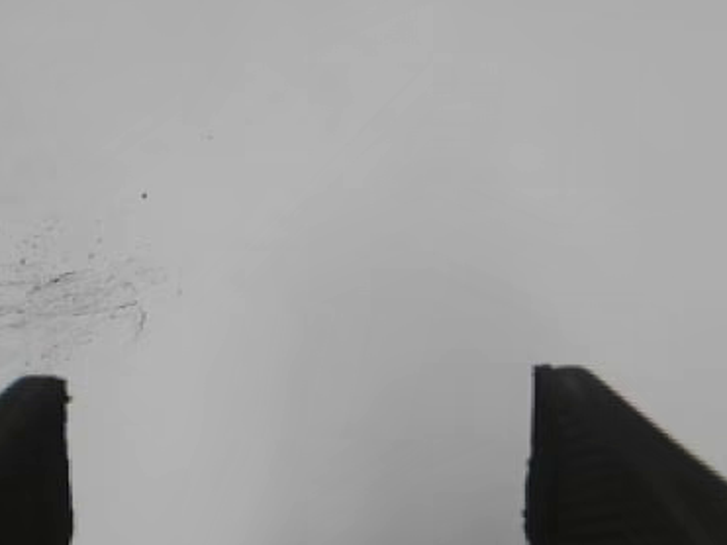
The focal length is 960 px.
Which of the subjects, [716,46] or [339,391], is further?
[716,46]

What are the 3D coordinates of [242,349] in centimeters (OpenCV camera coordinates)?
(-5.1, 3.2, 40.1)

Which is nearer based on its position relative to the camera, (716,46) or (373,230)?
(373,230)

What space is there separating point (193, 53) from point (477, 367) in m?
0.225

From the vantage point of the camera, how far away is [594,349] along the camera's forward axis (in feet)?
1.341

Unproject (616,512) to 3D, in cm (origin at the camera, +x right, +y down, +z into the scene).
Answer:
(2.4, 2.3, 9.4)

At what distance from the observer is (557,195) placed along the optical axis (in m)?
0.454

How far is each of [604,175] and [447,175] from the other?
74mm

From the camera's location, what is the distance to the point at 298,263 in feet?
1.396

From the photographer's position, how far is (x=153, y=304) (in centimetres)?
41.1

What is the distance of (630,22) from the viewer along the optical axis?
0.522 m

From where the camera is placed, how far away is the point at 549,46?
20.06 inches

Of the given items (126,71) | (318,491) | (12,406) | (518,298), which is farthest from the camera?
(126,71)

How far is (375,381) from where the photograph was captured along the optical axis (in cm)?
39.6

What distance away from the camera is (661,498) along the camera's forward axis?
0.089 metres

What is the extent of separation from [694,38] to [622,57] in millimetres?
43

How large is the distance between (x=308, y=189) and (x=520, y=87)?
0.413 ft

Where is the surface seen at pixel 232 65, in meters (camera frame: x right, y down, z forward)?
(-0.068, -0.107, 0.491)

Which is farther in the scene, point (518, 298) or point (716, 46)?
point (716, 46)

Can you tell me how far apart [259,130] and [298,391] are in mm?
143

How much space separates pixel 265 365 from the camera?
397 millimetres

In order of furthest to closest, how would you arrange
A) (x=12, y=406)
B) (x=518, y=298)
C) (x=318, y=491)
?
(x=518, y=298) > (x=318, y=491) > (x=12, y=406)

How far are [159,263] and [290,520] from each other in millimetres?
130
